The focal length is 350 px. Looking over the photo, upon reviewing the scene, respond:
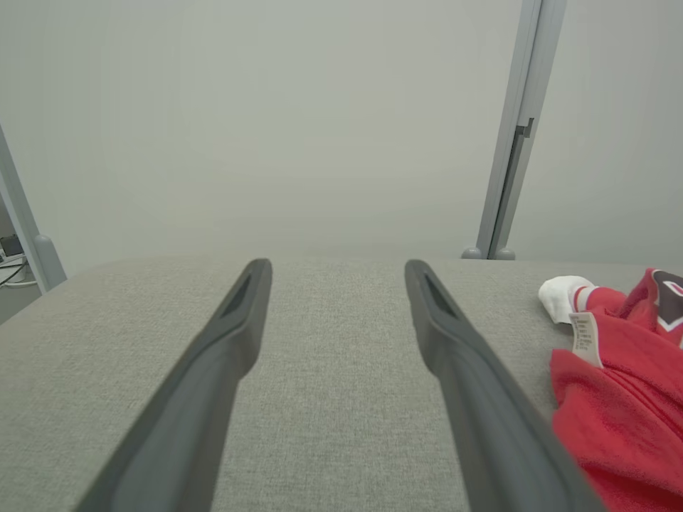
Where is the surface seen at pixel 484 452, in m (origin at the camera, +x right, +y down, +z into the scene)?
(0.024, 0.033, 0.058)

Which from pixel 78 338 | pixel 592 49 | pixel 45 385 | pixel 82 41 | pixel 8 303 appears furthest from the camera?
pixel 8 303

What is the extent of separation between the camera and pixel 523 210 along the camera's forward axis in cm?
68.0

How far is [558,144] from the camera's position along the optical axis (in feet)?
2.01

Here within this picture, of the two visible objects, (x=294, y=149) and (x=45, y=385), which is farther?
(x=294, y=149)

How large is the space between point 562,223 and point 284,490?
0.71 metres

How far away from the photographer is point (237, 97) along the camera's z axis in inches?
24.09

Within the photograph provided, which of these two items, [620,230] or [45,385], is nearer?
[45,385]

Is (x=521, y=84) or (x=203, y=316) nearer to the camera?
(x=203, y=316)

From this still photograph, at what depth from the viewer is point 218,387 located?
6.7 cm

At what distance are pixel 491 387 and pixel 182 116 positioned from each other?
0.71 metres

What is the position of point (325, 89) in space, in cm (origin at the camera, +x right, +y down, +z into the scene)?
(-2.8, -28.8, 59.3)

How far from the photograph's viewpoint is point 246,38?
56.5 centimetres

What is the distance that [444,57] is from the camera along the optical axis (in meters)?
0.56

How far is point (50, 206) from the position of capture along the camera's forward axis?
0.75 metres

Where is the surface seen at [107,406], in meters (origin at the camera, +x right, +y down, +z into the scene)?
(-0.160, 0.103, 0.238)

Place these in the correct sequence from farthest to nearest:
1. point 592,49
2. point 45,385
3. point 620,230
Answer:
point 620,230 → point 592,49 → point 45,385

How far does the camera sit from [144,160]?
0.68 meters

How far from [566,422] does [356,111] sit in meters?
0.55

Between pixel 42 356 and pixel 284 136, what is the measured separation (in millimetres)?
486

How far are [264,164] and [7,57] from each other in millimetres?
501

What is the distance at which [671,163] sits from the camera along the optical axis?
607mm

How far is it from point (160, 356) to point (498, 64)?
629 mm
